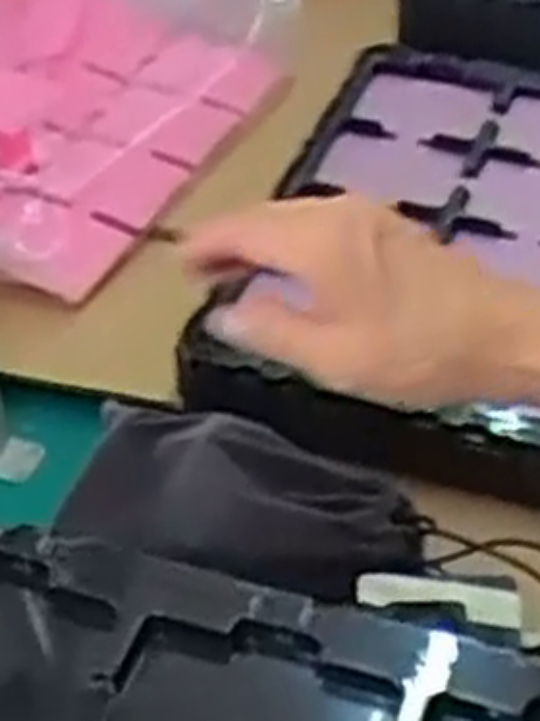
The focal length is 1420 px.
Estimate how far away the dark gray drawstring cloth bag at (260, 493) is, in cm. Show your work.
Edge pixels: (86, 463), (423, 549)
True size ≈ 18.1 cm
Size in the image = √((423 − 86)² + (549 − 463)²) = 348 px
Distance = focal length × true size ÷ size in the image = 1420 × 18.1 ÷ 348 = 73.9 cm
